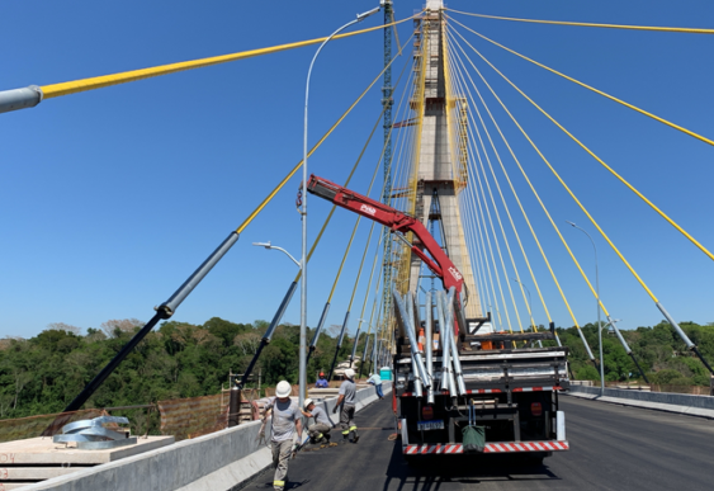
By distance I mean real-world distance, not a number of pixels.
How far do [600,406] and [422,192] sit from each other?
41.2ft

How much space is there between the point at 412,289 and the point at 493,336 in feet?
6.52

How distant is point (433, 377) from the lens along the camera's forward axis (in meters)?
9.68

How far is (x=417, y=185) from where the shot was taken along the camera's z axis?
29761mm

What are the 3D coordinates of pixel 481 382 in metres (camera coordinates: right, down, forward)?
(1.99, 2.19, 10.71)

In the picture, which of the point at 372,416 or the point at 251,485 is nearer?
the point at 251,485

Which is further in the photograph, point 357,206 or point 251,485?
point 357,206

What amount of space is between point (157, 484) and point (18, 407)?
241 feet

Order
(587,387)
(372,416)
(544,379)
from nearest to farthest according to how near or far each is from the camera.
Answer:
1. (544,379)
2. (372,416)
3. (587,387)

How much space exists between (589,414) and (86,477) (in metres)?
21.7

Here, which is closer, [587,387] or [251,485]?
[251,485]

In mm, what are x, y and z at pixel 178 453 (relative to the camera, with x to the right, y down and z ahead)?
(-2242, 2618, 8624)

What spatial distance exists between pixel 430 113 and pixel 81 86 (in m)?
24.6

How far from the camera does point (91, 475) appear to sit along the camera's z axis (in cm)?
640

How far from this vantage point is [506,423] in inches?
437

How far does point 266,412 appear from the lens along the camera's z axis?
10628mm

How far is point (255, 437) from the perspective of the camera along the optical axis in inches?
499

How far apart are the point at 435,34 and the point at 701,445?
67.5 ft

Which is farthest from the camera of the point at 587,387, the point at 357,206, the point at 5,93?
the point at 587,387

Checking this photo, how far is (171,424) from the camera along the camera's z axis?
15068mm

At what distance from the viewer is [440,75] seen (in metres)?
29.4

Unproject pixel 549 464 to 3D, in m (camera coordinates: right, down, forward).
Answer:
(3.49, 3.96, 12.08)

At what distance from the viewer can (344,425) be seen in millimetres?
18263
